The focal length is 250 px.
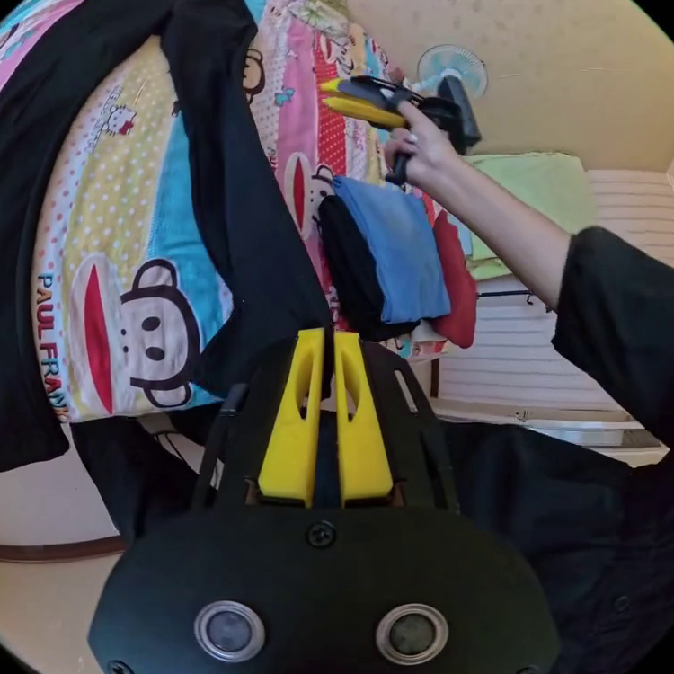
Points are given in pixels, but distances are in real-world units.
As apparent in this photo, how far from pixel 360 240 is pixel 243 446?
41.0 centimetres

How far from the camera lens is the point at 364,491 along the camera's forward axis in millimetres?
60

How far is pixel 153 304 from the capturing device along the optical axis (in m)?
0.239

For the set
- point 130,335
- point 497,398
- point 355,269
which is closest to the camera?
point 130,335

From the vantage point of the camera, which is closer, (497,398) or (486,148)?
(486,148)

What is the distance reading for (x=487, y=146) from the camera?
1.293m

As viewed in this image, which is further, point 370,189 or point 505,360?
point 505,360

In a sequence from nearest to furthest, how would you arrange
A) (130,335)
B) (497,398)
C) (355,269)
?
(130,335) < (355,269) < (497,398)

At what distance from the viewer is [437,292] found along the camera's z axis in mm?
511

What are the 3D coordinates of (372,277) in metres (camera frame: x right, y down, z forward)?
(0.060, -0.100, 0.416)

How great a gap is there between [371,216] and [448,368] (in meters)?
1.917

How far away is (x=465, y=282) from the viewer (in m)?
0.630

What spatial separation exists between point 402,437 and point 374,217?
17.14 inches

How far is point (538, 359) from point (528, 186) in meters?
1.263

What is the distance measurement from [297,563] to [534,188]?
2.085 meters

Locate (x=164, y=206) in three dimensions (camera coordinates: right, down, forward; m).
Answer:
(-0.211, -0.161, 0.243)

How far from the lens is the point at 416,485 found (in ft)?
0.198

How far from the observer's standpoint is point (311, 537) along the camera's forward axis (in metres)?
0.046

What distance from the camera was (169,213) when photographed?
249 mm

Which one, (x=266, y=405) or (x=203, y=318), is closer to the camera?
(x=266, y=405)

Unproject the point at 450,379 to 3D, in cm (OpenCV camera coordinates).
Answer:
(98.8, 37.0, 205.5)

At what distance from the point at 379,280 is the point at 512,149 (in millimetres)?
1890

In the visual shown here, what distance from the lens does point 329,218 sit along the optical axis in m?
0.435
